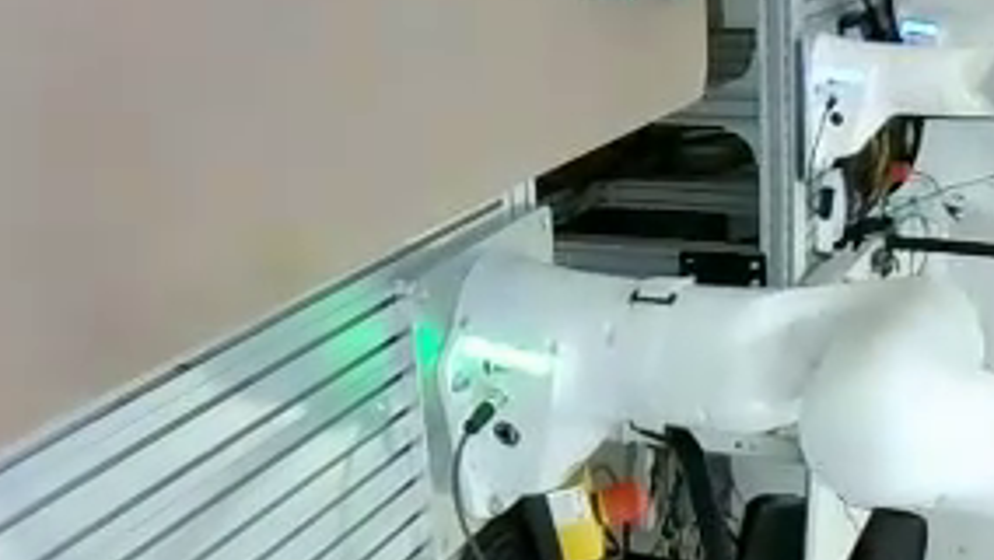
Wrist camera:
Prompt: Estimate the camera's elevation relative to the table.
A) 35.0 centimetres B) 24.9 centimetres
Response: A

